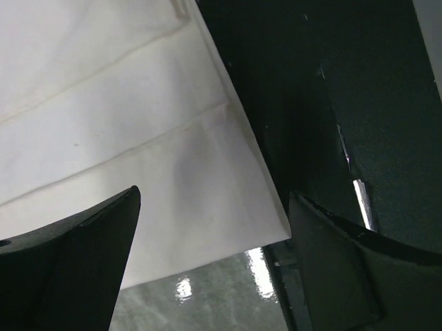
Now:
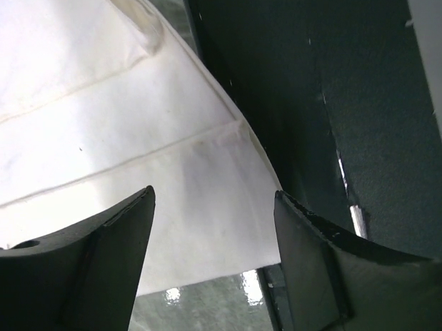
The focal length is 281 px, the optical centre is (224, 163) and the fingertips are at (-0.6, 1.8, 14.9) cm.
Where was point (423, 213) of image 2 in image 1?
[427, 183]
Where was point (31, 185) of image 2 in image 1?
[30, 182]
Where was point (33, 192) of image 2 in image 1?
[32, 189]
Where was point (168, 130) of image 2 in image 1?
[159, 120]
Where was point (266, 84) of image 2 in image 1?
[263, 62]
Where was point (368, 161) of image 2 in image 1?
[369, 134]
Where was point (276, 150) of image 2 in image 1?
[276, 129]
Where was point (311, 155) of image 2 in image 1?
[312, 131]
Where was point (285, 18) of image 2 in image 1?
out of view
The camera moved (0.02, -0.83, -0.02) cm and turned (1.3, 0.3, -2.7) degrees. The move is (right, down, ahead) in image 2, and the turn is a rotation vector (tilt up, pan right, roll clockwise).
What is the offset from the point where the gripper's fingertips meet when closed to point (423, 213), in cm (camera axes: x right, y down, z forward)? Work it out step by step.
Match in image 1: (427, 183)
Lens distortion: small
Corrected for the turn = (427, 183) rotated by (-1.3, -0.3, 2.7) degrees = (424, 199)
Shift in y = 199 - 213 = -14 px
Pixels from centre = 199 - 163 = 36 px
Depth = (focal length * move down - pixels from centre * move ahead) / shift = (281 * (-0.83) - 36 * (-0.02)) / (-14) = (-233.23 - (-0.72)) / (-14) = -232.51 / (-14) = 16.6 cm
Right of the camera: about 12.0 cm
Down from the camera: about 3.0 cm
From the fingertips = (right, down, depth) - fingertips = (12.0, 3.0, 16.6) - (-0.6, 1.8, 14.9) = (12.6, 1.2, 1.7) cm
Is that point where the fingertips would close? no
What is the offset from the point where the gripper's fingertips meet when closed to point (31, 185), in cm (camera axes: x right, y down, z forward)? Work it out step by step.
Match in image 1: (30, 182)
Lens distortion: small
Corrected for the turn = (30, 182) rotated by (-1.3, -0.3, 2.7) degrees = (27, 179)
Shift in y = 179 - 185 = -6 px, too small to triangulate
Estimated depth: about 22.0 cm
Right of the camera: about -15.3 cm
Down from the camera: about 1.8 cm
From the fingertips = (right, down, depth) - fingertips = (-15.3, 1.8, 22.0) - (-0.6, 1.8, 14.9) = (-14.7, 0.0, 7.1) cm
Is that point where the fingertips would close? no
